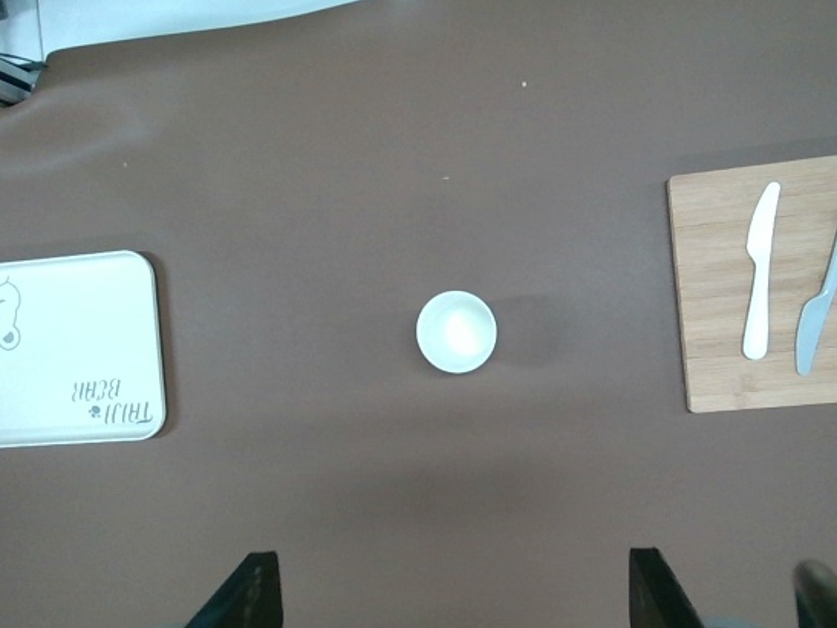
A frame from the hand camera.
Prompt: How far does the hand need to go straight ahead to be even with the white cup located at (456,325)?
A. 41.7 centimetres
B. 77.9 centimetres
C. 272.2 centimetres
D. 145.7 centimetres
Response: A

